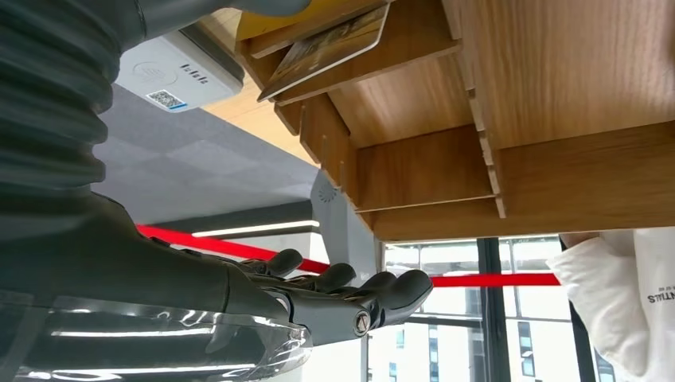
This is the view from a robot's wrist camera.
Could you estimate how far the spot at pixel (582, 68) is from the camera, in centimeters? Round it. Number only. 18
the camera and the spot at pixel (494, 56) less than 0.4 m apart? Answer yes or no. yes
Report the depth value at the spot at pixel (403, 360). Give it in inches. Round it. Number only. 147
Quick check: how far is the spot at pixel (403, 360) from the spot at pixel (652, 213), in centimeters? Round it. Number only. 402
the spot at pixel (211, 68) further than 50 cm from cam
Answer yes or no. no
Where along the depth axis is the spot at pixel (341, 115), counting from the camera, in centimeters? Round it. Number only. 25
